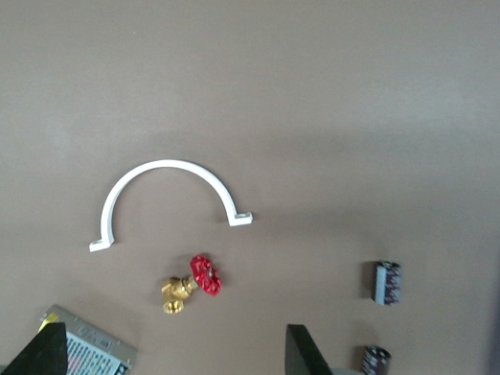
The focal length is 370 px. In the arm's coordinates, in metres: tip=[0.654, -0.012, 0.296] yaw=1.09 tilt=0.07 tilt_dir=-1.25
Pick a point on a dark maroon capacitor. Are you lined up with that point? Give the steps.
Dark maroon capacitor: at (375, 361)
Where the gripper would land: (203, 220)
Offset right in the picture ≈ 0.211 m
Offset up in the picture ≈ -0.176 m
Picture right, in the arm's axes = (cos(yaw), sin(yaw)) = (cos(1.09), sin(1.09)) = (0.462, 0.887)
Picture up, in the arm's axes = (-sin(yaw), cos(yaw)) = (-0.887, 0.462)
Move = offset right × picture right + offset up × picture up = 0.211 × (0.462, 0.887) + (-0.176) × (-0.887, 0.462) = (0.254, 0.106) m
Goal = tip + move = (0.654, -0.012) + (0.254, 0.106) = (0.908, 0.094) m
Distance to move = √(0.254² + 0.106²) = 0.275 m
Lined up (within 0.02 m)? 0.275 ≥ 0.02, so no
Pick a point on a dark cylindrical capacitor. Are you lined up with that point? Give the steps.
Dark cylindrical capacitor: at (386, 282)
Where the gripper would land: (203, 220)
Offset right in the picture ≈ 0.216 m
Offset up in the picture ≈ -0.072 m
Picture right, in the arm's axes = (cos(yaw), sin(yaw)) = (cos(1.09), sin(1.09)) = (0.462, 0.887)
Picture up, in the arm's axes = (-sin(yaw), cos(yaw)) = (-0.887, 0.462)
Move = offset right × picture right + offset up × picture up = 0.216 × (0.462, 0.887) + (-0.072) × (-0.887, 0.462) = (0.164, 0.158) m
Goal = tip + move = (0.654, -0.012) + (0.164, 0.158) = (0.818, 0.146) m
Distance to move = √(0.164² + 0.158²) = 0.228 m
Lined up (within 0.02 m)? 0.228 ≥ 0.02, so no
